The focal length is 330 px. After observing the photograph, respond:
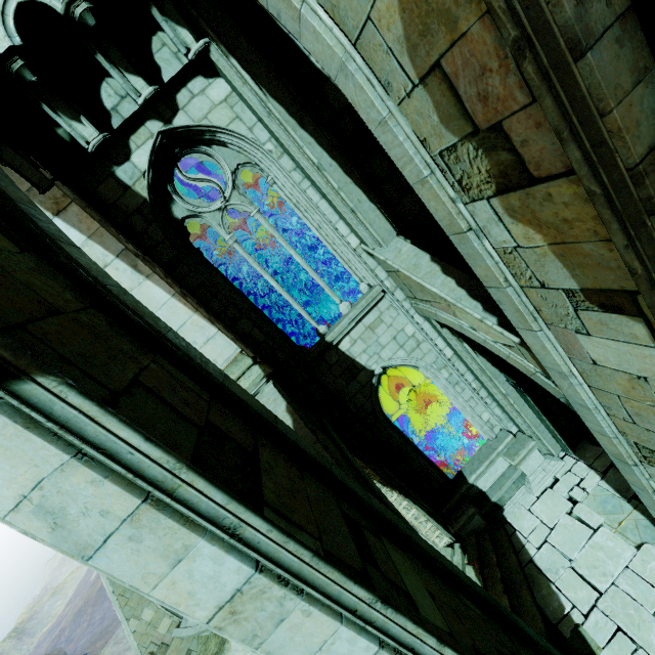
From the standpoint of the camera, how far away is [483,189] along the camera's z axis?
3416 mm

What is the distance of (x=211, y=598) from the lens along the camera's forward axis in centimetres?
203

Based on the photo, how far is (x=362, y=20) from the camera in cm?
294

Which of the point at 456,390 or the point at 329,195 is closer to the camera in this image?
the point at 329,195

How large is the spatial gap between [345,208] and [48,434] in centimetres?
652

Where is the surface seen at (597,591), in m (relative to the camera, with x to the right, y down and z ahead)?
(6.10, 5.96, 7.41)

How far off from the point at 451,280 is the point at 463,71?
4.16 metres

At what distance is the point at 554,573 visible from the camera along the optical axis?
26.4 feet

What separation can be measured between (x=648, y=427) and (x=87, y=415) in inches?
252

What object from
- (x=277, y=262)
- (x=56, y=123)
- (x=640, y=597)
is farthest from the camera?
(x=277, y=262)

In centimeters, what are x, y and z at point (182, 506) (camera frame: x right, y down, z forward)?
(-87, 107, 197)

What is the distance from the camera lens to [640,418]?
176 inches

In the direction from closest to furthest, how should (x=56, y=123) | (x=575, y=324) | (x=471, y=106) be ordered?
(x=471, y=106)
(x=575, y=324)
(x=56, y=123)

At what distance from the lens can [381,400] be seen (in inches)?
681

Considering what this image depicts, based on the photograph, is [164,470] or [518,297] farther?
[518,297]

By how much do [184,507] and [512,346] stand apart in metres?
5.72

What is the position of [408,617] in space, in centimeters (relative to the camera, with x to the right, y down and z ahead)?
(69, 247, 279)

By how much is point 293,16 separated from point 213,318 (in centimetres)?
494

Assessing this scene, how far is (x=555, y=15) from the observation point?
6.63 ft

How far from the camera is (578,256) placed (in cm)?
315

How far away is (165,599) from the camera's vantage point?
77.1 inches

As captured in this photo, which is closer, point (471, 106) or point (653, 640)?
point (471, 106)

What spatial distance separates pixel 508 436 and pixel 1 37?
13.2m
